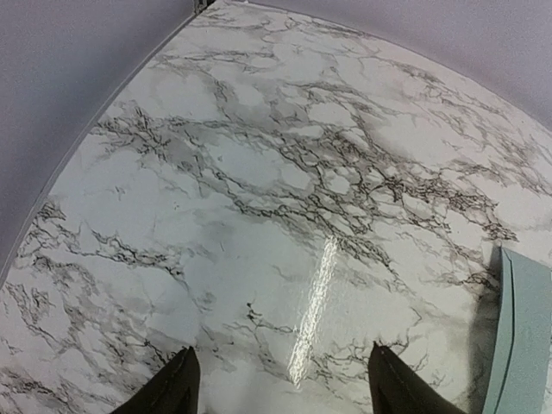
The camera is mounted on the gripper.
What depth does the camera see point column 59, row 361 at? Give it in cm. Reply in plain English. Roughly 18.3 cm.
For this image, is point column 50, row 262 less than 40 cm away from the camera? Yes.
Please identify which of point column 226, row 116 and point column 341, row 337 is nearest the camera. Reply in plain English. Closer: point column 341, row 337
